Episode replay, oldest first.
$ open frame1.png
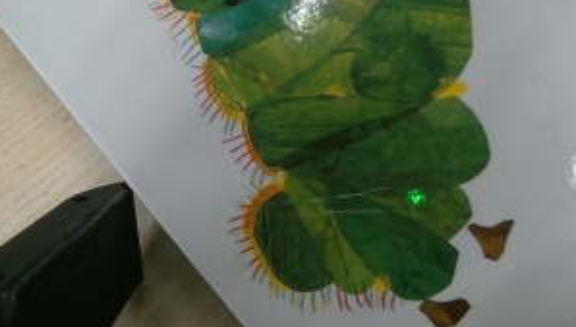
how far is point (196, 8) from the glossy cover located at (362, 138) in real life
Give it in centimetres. 3.6 centimetres.
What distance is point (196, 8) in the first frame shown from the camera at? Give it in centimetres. 7.3 centimetres.
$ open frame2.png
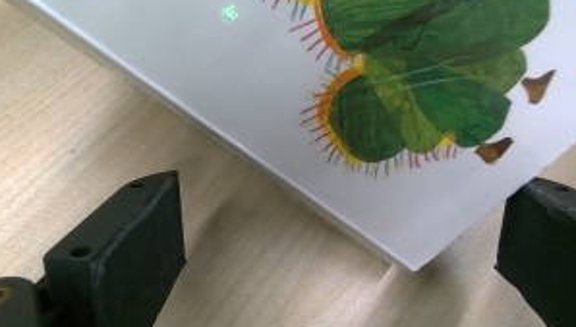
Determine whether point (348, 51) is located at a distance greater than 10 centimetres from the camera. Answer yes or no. No.
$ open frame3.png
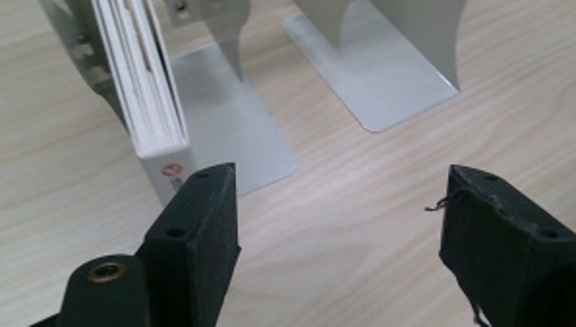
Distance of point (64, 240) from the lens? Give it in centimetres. 25.2 centimetres.
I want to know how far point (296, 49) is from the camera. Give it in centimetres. 34.1 centimetres.
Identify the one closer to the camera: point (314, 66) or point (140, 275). Point (140, 275).
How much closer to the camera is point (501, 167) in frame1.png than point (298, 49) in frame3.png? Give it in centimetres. 28.2 centimetres.
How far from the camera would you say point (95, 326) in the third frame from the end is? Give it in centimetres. 7.3 centimetres.
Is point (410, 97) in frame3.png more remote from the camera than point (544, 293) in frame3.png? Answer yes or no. Yes.
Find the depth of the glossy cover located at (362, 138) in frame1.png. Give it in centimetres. 6.4 centimetres.
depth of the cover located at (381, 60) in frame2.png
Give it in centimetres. 7.2 centimetres.
